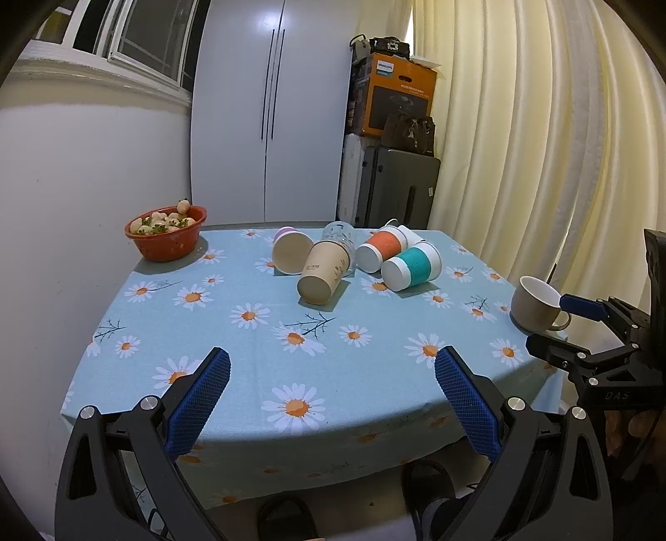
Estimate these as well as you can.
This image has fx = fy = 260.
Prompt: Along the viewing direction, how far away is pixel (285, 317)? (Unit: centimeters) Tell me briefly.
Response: The range from the camera to pixel (285, 317) is 34.2cm.

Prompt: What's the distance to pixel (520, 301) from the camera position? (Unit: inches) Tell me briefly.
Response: The z-distance from the camera to pixel (520, 301) is 13.7in.

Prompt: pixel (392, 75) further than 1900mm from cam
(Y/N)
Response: N

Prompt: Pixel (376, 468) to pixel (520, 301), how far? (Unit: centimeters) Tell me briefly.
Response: From pixel (376, 468) to pixel (520, 301) it is 36.8cm.

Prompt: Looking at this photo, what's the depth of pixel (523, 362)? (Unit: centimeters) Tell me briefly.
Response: The range from the camera to pixel (523, 362) is 28.9cm.

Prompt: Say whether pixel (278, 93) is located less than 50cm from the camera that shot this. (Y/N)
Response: N

